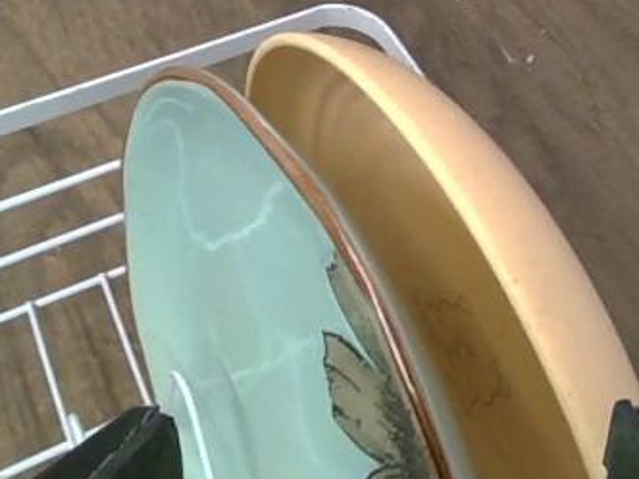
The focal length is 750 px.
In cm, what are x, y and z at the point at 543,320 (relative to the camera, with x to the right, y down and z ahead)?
(3.5, 1.3, 11.7)

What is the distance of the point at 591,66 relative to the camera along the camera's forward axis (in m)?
0.417

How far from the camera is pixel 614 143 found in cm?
39.0

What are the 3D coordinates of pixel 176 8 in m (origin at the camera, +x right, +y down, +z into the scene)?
(-0.082, -0.133, 0.429)

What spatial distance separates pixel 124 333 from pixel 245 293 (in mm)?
137

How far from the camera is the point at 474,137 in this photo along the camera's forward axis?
0.462 feet

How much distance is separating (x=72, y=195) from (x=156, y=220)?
0.481 feet

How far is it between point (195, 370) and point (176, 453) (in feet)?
0.529

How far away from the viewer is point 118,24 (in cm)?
42.2

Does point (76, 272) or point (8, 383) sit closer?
point (8, 383)

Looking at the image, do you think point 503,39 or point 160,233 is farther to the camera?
point 503,39

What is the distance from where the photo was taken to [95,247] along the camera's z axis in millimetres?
354

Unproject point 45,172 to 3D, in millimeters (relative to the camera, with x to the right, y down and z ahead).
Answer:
(-132, -33, 373)

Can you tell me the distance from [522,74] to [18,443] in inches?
12.10

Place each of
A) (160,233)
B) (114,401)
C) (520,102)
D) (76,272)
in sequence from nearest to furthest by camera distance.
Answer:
1. (160,233)
2. (114,401)
3. (76,272)
4. (520,102)

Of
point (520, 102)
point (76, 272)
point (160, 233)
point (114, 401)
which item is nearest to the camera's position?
point (160, 233)

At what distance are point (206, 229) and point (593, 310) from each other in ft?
0.396

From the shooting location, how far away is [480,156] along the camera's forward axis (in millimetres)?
136

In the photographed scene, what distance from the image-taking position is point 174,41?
41.7cm

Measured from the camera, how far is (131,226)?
0.822ft

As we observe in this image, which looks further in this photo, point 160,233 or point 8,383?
point 8,383

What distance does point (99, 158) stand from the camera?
37.8 centimetres

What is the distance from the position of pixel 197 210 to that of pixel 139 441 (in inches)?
5.24
